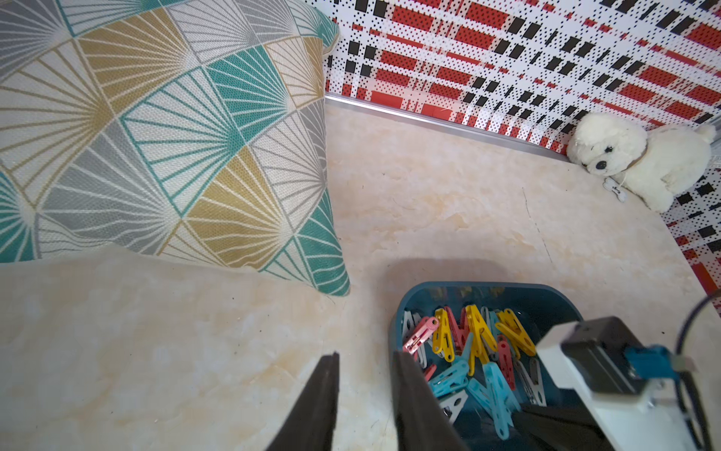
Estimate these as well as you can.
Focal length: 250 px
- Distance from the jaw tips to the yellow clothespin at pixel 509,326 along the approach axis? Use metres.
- 0.181 m
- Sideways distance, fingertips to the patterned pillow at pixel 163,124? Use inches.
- 5.7 in left
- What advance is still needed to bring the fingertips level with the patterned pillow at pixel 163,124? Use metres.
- 0.131 m
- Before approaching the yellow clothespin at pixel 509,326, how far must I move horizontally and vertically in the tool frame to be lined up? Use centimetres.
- 19.3 cm right; 18.0 cm down
